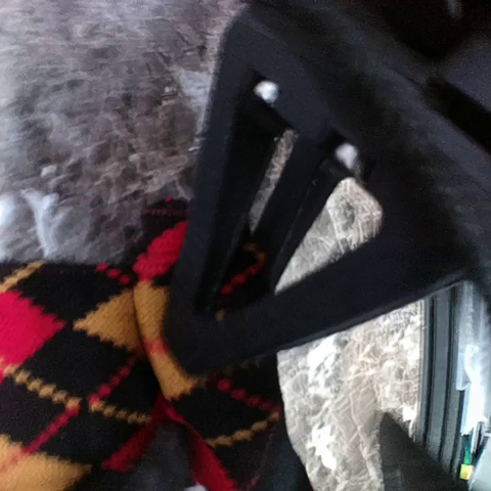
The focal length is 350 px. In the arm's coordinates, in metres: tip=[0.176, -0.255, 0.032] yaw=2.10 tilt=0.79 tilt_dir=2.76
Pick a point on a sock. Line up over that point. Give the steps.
Sock: at (48, 348)
Spot straight below the gripper: (240, 408)
Offset right in the picture ≈ -0.059 m
Offset up in the picture ≈ 0.031 m
Picture right, in the arm's axes = (cos(yaw), sin(yaw)) = (cos(2.10), sin(2.10)) = (-0.505, 0.863)
Picture up, in the arm's axes = (-sin(yaw), cos(yaw)) = (-0.863, -0.505)
Move = offset right × picture right + offset up × picture up = -0.059 × (-0.505, 0.863) + 0.031 × (-0.863, -0.505) = (0.003, -0.067) m
New position = tip + move = (0.176, -0.255) + (0.003, -0.067) = (0.179, -0.322) m
Length of the move = √(0.003² + (-0.067)²) = 0.067 m
Already lined up (within 0.02 m)? 0.067 ≥ 0.02, so no
